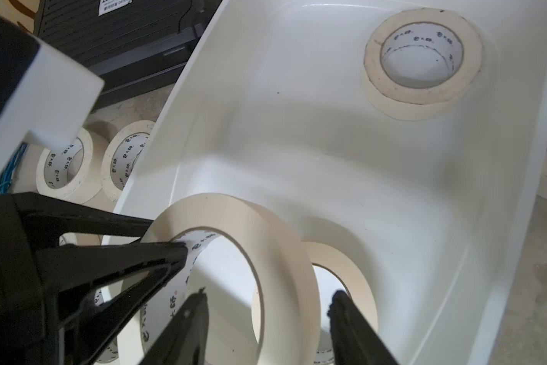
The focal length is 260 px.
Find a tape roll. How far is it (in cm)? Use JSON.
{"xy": [422, 65], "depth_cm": 31.6}
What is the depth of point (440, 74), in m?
0.307
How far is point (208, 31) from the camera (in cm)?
31.2
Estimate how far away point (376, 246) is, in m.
0.273
